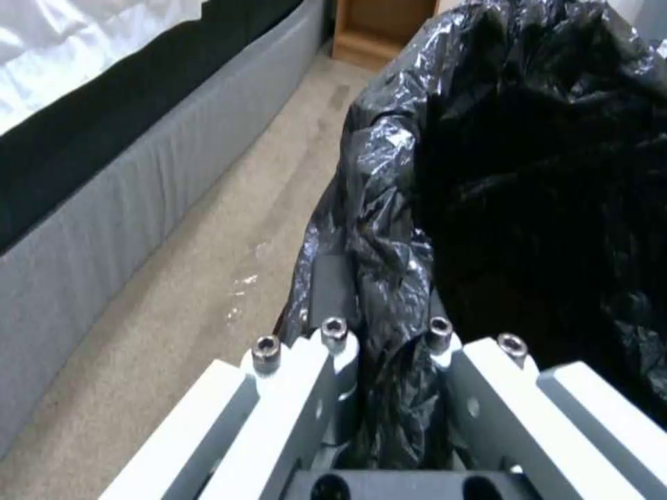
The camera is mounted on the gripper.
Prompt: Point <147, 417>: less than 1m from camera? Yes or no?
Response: yes

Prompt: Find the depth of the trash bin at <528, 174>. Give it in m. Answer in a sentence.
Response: I'd estimate 0.198m.

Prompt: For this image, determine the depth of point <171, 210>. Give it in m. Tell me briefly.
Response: About 0.660m from the camera.

